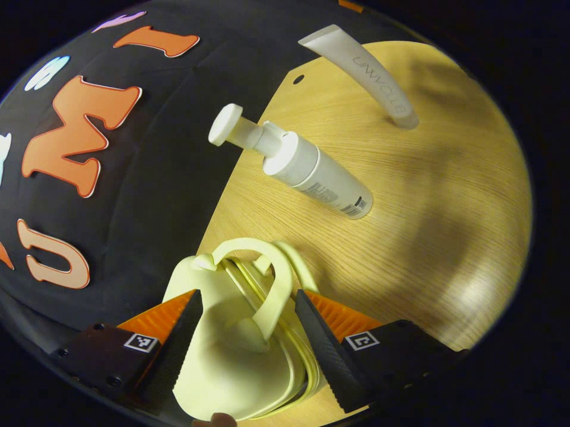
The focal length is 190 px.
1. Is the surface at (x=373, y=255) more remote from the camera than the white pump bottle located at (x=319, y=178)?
Yes
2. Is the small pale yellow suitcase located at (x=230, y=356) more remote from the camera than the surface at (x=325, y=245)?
No
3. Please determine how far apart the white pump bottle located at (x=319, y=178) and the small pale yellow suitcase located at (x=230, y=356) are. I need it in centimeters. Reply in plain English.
In the real scene, the white pump bottle located at (x=319, y=178) and the small pale yellow suitcase located at (x=230, y=356) are separated by 18.3 cm, point to point.
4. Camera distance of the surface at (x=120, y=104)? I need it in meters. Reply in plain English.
From where the picture was taken, the surface at (x=120, y=104) is about 0.293 m away.
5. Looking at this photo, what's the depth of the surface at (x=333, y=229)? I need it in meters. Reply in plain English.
The depth of the surface at (x=333, y=229) is 0.258 m.
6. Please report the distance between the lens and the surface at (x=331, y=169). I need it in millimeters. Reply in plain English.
From where the picture was taken, the surface at (x=331, y=169) is about 173 mm away.
